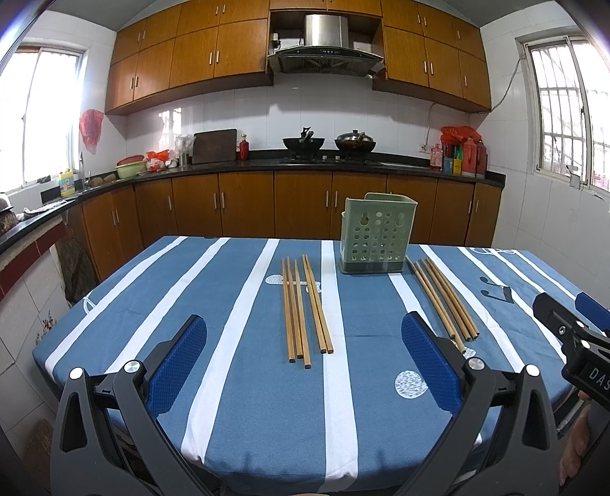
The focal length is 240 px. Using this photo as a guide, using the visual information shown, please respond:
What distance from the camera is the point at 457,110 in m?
1.724

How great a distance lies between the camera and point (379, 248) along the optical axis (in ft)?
1.388

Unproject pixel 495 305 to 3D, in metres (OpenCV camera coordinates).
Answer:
(0.351, 0.106, 0.318)

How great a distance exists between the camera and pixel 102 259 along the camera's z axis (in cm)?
114.9

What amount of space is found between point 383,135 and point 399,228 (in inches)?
72.95

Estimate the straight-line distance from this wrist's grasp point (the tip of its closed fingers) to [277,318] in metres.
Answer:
0.203

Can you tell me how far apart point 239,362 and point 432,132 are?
7.941 ft

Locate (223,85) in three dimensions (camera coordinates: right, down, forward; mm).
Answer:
(-681, -1368, 1553)

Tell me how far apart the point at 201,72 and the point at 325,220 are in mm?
1529

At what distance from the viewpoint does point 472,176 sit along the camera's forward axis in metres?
1.633

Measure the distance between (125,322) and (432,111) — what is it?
256.8 cm

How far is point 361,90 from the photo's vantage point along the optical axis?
1723 millimetres

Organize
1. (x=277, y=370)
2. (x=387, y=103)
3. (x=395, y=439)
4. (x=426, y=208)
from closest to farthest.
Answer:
(x=395, y=439) < (x=277, y=370) < (x=426, y=208) < (x=387, y=103)

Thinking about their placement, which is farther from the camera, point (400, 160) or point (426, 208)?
point (400, 160)

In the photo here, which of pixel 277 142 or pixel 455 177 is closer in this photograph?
pixel 455 177

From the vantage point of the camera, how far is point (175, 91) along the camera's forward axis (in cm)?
144.2

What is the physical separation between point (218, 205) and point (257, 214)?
0.286 metres

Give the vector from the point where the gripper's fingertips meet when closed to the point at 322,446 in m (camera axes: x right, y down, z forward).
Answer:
(0.016, 0.138, 0.020)

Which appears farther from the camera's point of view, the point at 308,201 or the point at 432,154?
the point at 432,154

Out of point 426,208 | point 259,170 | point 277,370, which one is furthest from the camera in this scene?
point 426,208

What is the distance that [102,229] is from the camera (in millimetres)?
1139

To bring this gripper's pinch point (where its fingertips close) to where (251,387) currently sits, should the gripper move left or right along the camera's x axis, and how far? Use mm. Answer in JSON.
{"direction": "left", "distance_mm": 54}

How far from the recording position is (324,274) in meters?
0.439

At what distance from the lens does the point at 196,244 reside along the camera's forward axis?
0.554 m

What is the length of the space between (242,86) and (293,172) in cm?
104.9

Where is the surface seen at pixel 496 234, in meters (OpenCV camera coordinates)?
(1.742, -0.125, 1.608)

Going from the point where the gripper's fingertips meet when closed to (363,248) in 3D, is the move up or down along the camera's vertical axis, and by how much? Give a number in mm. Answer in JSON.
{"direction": "up", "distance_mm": 33}
